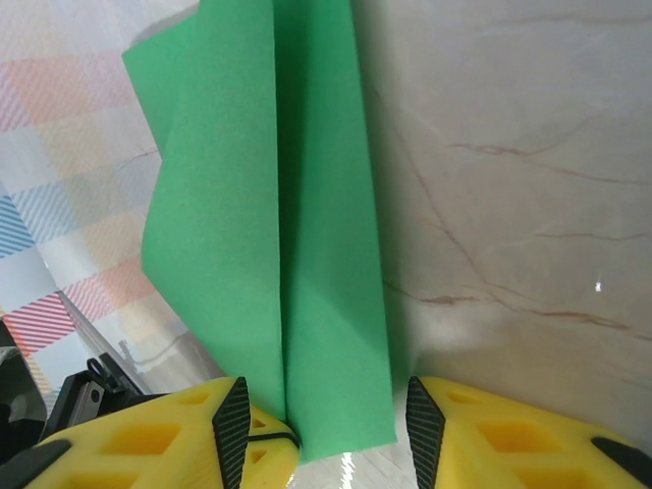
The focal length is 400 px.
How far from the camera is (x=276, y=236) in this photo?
0.335 ft

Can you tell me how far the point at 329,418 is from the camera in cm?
12.9

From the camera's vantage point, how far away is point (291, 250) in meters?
0.103

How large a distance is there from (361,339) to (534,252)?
5.0 cm

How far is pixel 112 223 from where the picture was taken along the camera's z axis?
23.2 cm

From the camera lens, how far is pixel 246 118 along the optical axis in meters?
0.087

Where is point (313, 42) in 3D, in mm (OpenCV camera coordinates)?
(-1, -37, 73)

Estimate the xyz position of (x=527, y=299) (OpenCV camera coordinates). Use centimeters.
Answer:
(3.4, 0.9, 6.6)

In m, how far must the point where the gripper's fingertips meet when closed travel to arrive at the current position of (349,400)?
0.026

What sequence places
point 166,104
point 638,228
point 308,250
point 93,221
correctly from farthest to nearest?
point 93,221
point 166,104
point 308,250
point 638,228

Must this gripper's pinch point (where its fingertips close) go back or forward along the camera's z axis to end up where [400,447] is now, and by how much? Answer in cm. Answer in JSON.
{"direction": "forward", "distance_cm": 2.2}

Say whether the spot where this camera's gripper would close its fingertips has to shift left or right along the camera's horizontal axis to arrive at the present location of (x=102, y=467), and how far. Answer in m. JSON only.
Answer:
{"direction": "left", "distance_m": 0.033}

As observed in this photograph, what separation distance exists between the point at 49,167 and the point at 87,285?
0.502ft

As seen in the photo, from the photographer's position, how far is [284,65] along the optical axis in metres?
0.080

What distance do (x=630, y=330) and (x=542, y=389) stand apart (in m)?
0.021

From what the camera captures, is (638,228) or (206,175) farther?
(206,175)

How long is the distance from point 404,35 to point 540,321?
0.051 meters

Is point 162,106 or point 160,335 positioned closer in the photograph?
point 162,106

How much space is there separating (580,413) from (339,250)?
54 mm

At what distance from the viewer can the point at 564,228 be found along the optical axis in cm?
5.7

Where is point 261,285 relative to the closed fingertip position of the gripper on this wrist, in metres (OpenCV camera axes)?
(-0.019, -0.024, 0.023)

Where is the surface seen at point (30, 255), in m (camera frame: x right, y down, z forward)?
(-0.462, 0.015, 0.629)

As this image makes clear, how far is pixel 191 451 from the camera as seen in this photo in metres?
0.060

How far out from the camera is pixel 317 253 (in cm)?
9.7

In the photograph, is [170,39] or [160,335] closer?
[170,39]

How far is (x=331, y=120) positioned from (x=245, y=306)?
6.8cm

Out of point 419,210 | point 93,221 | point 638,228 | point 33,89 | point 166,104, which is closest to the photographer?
point 638,228
